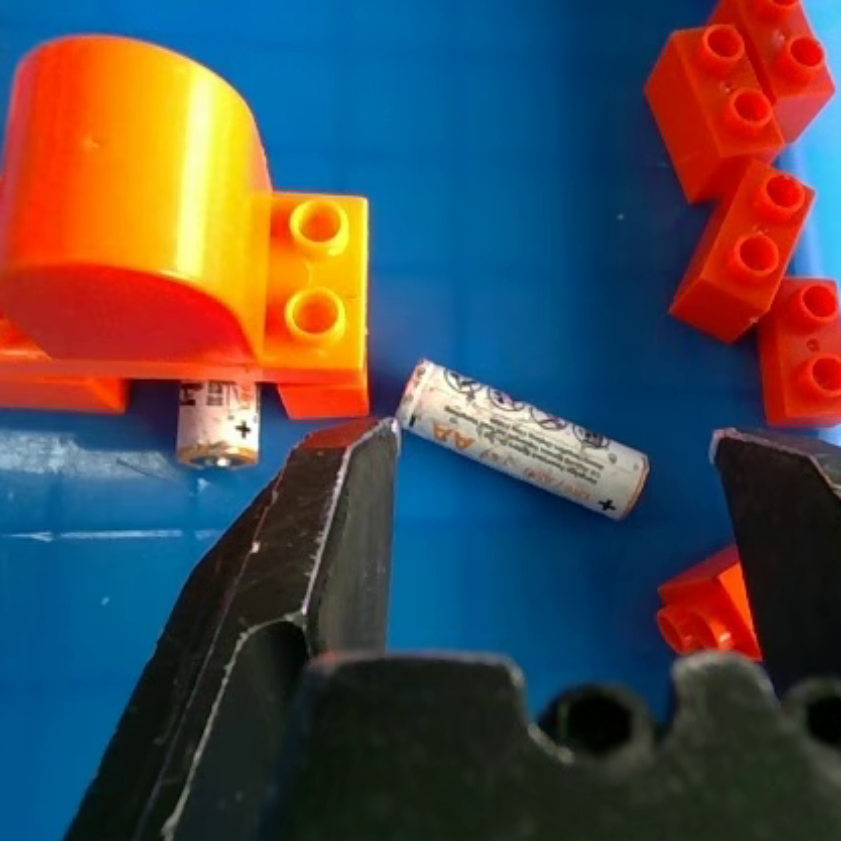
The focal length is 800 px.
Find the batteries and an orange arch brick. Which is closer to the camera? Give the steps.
Batteries: pixel (525, 440), depth: about 14.7 cm
Orange arch brick: pixel (128, 200), depth: about 9.6 cm
Comparison: 9.6 < 14.7
Answer: orange arch brick
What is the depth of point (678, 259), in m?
0.176
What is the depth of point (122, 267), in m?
0.094
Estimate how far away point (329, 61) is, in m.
0.176
